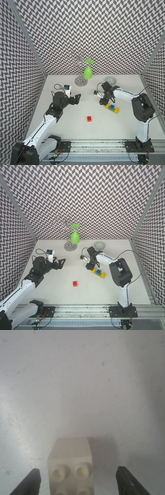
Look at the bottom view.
jaw tip to the white brick seen at <71, 473> distance ... 1.7 cm
